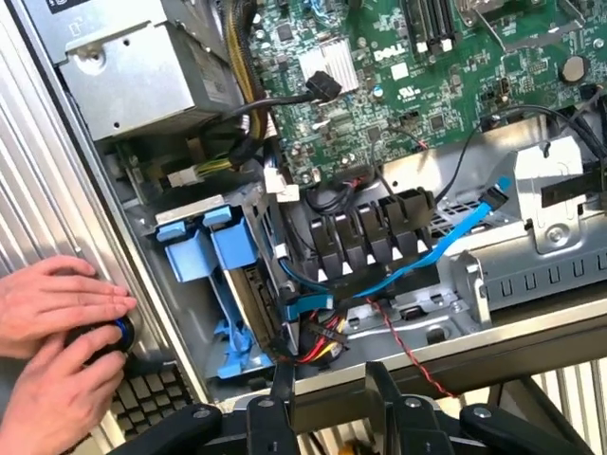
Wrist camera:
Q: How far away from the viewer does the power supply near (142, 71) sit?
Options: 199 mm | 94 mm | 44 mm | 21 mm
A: 199 mm
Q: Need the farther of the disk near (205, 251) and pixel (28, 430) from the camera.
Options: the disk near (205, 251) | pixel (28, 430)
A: pixel (28, 430)
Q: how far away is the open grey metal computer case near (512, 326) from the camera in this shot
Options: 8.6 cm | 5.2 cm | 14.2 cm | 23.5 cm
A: 23.5 cm
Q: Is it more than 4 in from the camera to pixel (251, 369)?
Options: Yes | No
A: Yes
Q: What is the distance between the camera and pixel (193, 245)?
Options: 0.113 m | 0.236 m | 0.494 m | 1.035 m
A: 0.236 m
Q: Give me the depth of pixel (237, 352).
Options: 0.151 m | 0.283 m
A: 0.283 m
